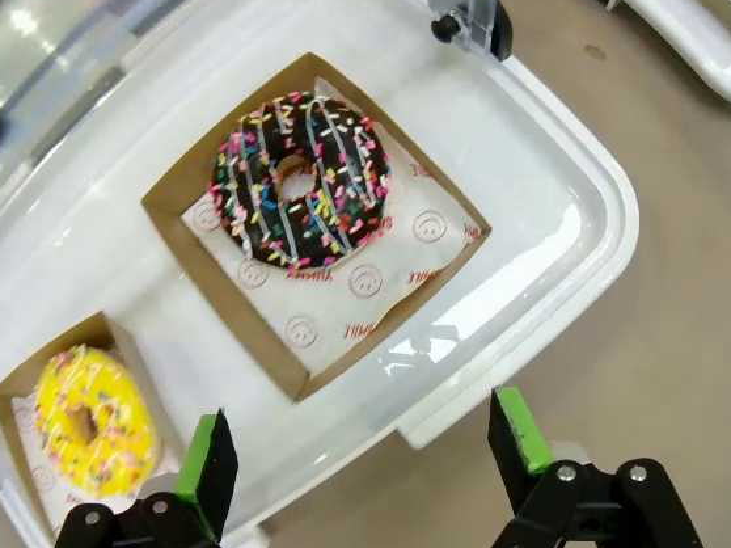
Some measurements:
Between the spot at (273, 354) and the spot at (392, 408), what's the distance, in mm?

Around 68 mm.

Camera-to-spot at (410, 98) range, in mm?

Around 265 mm.

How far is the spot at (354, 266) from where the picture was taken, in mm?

Around 258 mm.

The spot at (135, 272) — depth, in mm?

Around 273 mm.

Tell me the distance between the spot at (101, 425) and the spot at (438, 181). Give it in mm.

Around 228 mm.

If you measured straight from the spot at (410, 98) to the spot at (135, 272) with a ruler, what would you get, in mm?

Around 199 mm.

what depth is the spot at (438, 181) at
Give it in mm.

Around 233 mm.

